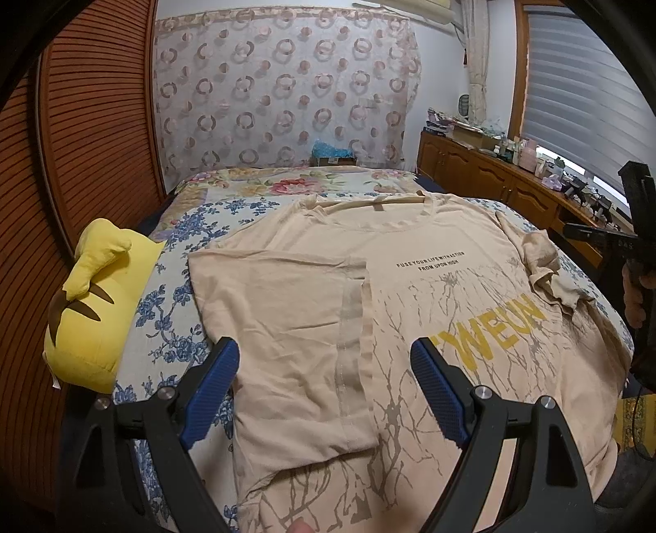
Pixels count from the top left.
### Find the wooden sideboard and give the pixel. Answer none if you can't see it.
x=492, y=172

### what depth is point x=524, y=327 at
~19.0cm

### At which pixel can you see the beige T-shirt, and how far away, in cm? Answer none if you can't see it.
x=431, y=295, 22.5cm

### Find a patterned curtain and give the pixel. Answer none if you can't see it.
x=287, y=90

